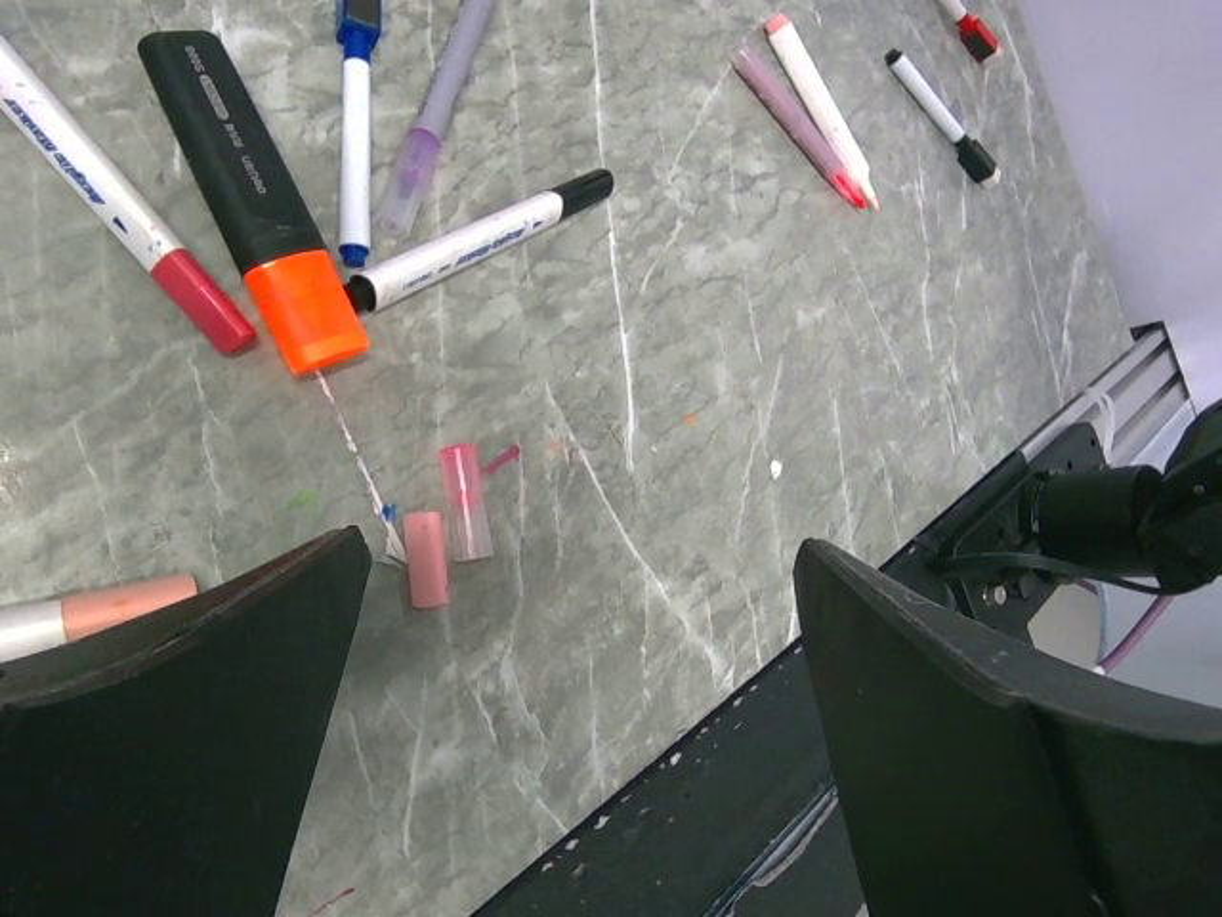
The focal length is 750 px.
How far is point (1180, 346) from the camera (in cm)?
61.4
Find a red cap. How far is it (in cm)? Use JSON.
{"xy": [180, 276], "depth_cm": 21.1}
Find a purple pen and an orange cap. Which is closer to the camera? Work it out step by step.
Purple pen: at (770, 90), depth ~ 37.5 cm
Orange cap: at (312, 319), depth ~ 22.4 cm
Comparison: 22.4 < 37.5
Answer: orange cap
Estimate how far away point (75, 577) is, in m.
0.196
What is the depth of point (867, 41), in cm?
43.9
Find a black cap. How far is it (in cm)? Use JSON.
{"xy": [587, 190], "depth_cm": 29.7}
